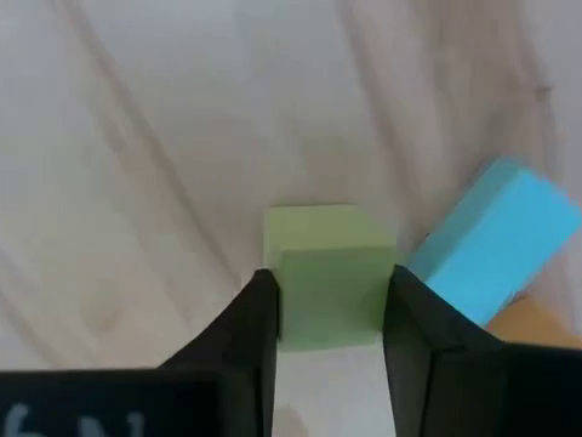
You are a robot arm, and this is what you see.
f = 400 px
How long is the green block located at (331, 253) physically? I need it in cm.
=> about 4.2 centimetres
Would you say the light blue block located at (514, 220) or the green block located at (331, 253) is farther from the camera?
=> the light blue block
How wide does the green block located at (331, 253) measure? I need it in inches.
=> about 1.1 inches
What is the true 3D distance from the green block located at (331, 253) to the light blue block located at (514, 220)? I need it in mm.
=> about 63 millimetres
